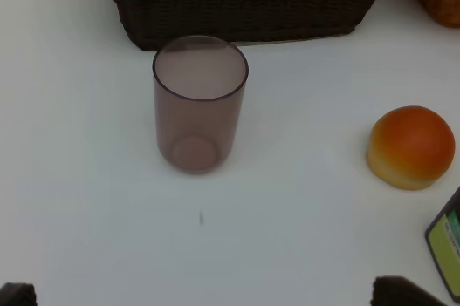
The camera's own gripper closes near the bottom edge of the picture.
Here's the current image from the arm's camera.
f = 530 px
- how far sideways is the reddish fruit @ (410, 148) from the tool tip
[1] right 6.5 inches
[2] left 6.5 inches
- 1
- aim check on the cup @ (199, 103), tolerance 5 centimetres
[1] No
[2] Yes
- 2
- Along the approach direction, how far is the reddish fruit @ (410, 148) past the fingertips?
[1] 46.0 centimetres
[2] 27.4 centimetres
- 2
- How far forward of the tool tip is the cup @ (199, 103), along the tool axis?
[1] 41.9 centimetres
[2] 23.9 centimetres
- 2
